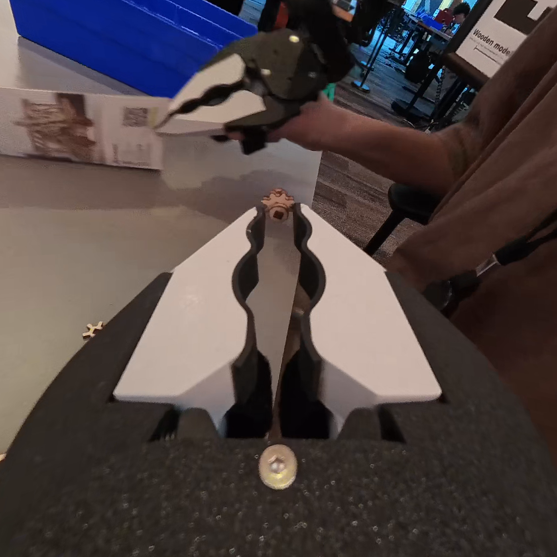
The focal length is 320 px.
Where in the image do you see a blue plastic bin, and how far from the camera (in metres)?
(116,14), 0.356 metres

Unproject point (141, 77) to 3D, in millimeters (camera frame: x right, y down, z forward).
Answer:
(-189, -278, 415)

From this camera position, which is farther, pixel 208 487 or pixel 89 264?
pixel 89 264

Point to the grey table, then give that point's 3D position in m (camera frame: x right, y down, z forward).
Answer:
(24, 275), at (-0.174, -0.004, 0.224)

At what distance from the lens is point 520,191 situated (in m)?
0.237

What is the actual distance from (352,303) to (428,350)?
21 mm

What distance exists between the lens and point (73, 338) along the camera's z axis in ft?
0.698

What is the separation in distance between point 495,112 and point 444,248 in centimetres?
20.0

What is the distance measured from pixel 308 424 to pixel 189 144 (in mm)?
341

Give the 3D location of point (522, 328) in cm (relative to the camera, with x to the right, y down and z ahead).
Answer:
(15.8, 3.1, 21.1)

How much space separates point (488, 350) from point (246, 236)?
203mm

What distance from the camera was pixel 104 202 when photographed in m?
0.287

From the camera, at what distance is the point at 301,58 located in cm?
27.1

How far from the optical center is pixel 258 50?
0.890 feet

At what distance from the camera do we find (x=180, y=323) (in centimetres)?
8.1

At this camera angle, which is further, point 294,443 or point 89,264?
point 89,264

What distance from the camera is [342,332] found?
0.079 metres

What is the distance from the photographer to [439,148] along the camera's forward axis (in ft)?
1.294
